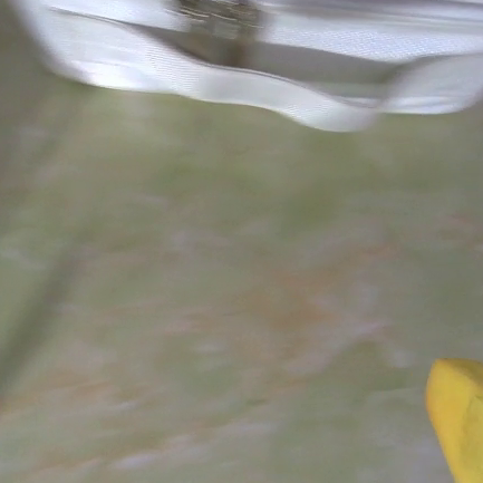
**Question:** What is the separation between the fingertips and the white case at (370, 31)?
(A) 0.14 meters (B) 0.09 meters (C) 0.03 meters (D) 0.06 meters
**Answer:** (A)

